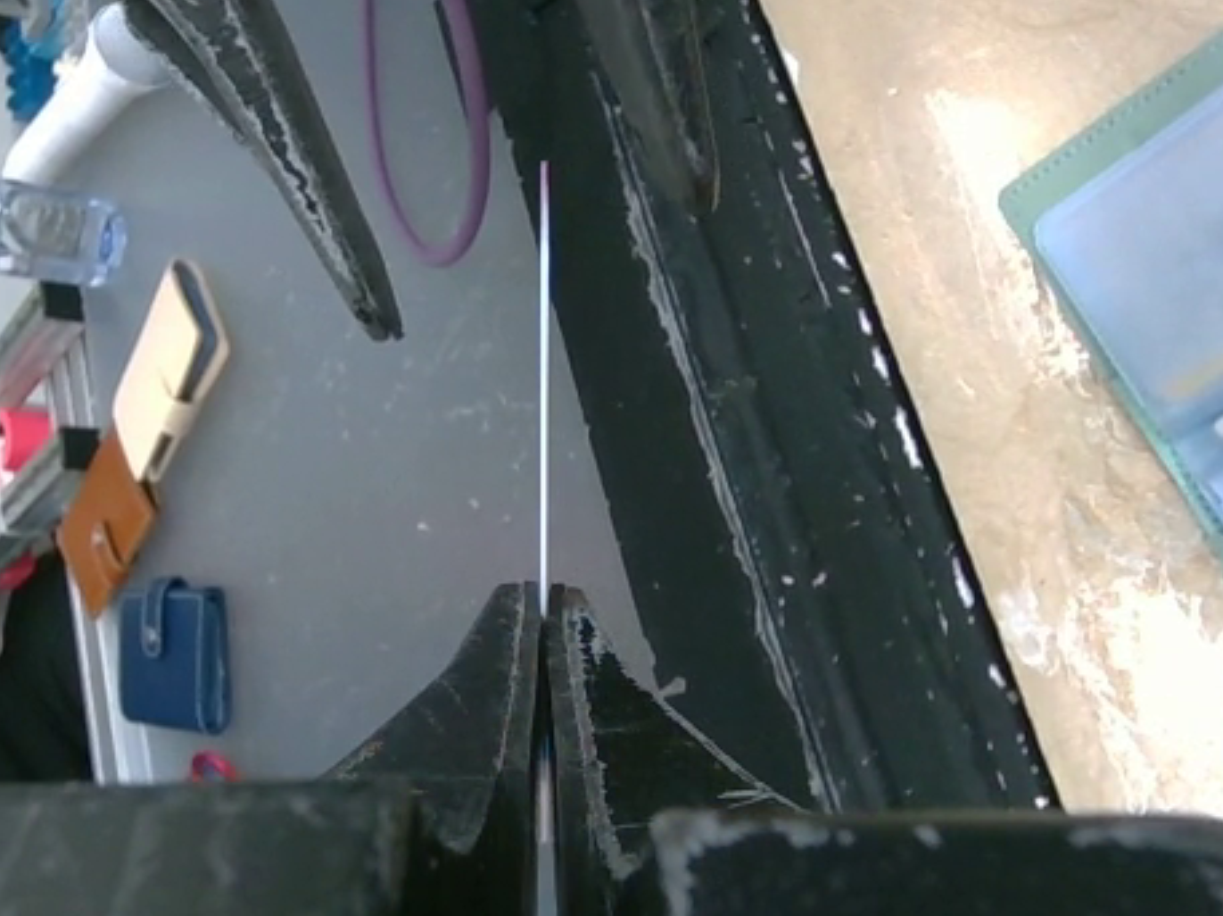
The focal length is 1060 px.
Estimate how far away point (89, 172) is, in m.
0.699
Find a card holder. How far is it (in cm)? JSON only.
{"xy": [175, 673], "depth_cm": 56.0}
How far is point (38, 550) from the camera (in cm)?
77.5
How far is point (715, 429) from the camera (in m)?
0.339
